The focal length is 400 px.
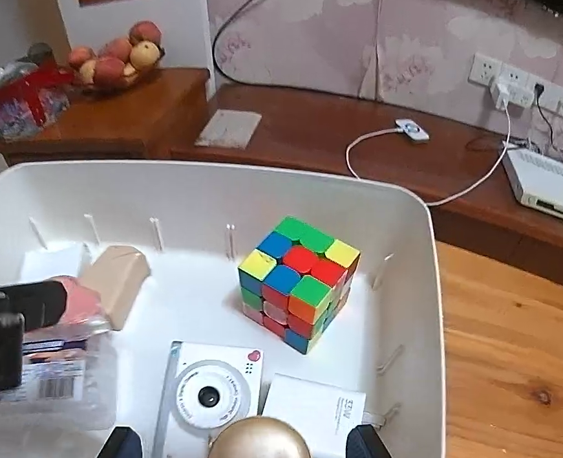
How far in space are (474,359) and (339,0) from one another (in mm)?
999

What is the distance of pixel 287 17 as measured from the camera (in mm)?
1017

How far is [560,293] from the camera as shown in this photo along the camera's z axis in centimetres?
30.8

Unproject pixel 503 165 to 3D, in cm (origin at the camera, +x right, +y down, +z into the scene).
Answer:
(59.7, -20.4, 96.0)

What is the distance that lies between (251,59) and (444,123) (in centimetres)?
58.8

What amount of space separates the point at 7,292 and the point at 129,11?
110.9 centimetres

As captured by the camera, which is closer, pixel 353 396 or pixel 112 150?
pixel 353 396

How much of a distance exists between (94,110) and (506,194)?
101.4 centimetres

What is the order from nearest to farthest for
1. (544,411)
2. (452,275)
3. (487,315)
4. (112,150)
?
(544,411) < (487,315) < (452,275) < (112,150)

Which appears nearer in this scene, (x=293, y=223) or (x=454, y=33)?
(x=293, y=223)

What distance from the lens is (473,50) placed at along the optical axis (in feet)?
3.085

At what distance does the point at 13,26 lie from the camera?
5.646 ft

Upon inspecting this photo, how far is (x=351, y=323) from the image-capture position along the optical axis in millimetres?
271

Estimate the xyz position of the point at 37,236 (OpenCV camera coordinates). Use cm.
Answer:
(-21.0, -0.4, 30.3)

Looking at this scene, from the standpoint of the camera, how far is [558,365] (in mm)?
255

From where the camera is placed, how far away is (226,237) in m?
0.292

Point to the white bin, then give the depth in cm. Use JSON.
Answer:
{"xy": [425, 325], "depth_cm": 19.1}

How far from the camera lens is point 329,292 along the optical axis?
22.3cm
